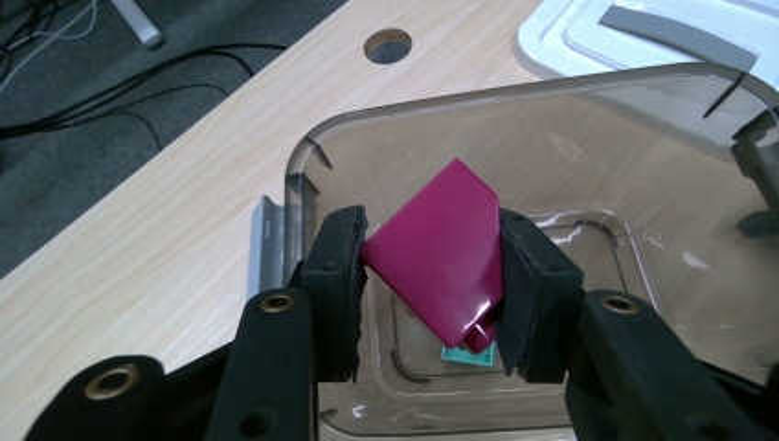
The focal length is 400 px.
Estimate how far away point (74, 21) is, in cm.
148.5
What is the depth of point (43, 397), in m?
0.31
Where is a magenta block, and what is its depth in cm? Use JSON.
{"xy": [430, 252], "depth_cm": 9.6}
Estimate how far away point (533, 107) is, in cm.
21.0
